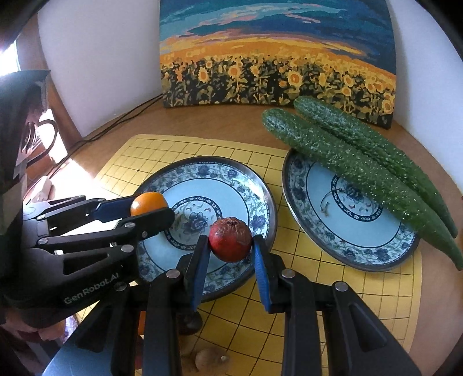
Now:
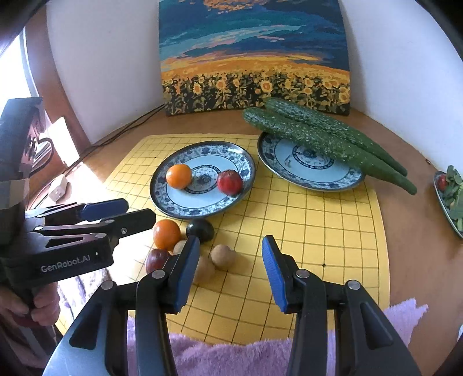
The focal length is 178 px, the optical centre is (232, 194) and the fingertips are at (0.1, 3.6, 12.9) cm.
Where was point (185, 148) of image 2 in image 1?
[175, 164]
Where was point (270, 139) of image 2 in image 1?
[300, 161]
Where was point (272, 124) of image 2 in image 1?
[309, 142]
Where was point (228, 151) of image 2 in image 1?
[236, 176]
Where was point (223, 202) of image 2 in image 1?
[220, 275]
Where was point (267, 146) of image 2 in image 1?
[295, 174]
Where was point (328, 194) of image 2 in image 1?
[372, 272]
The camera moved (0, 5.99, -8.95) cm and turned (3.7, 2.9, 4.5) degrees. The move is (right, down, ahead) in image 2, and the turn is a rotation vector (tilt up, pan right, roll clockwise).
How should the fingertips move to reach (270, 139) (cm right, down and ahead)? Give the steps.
Same point in image 1: (300, 161)
Lens distortion: small
With the camera's turn undone = (300, 161) rotated by (-3.7, -2.9, -4.5) degrees = (287, 169)
Shift in y = 169 - 139 = 30 px
Pixels from centre = 169 - 194 = -25 px
Depth = (focal length × move down - pixels from centre × move ahead) / shift = (178 × 5.99 - (-25) × (-8.95)) / 30 = (1066.22 - 223.75) / 30 = 842.47 / 30 = 28.1 cm
Right of the camera ≈ 6.3 cm
Down from the camera ≈ -9.1 cm
From the fingertips = (right, down, depth) - fingertips = (6.3, -9.1, 28.1) - (0.1, 3.6, 12.9) = (6.2, -12.7, 15.2) cm
Would the fingertips close on that exact spot? no
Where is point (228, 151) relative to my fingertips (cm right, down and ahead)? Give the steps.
Same point in image 1: (236, 176)
Lens distortion: small
With the camera's turn undone = (236, 176) rotated by (-3.7, -2.9, -4.5) degrees = (226, 188)
Shift in y = 188 - 151 = 37 px
Pixels from centre = 188 - 194 = -6 px
Depth = (focal length × move down - pixels from centre × move ahead) / shift = (178 × 5.99 - (-6) × (-8.95)) / 37 = (1066.22 - 53.7) / 37 = 1012.52 / 37 = 27.4 cm
Right of the camera ≈ -0.5 cm
Down from the camera ≈ -6.8 cm
From the fingertips = (right, down, depth) - fingertips = (-0.5, -6.8, 27.4) - (0.1, 3.6, 12.9) = (-0.6, -10.4, 14.5) cm
Would the fingertips close on that exact spot? no
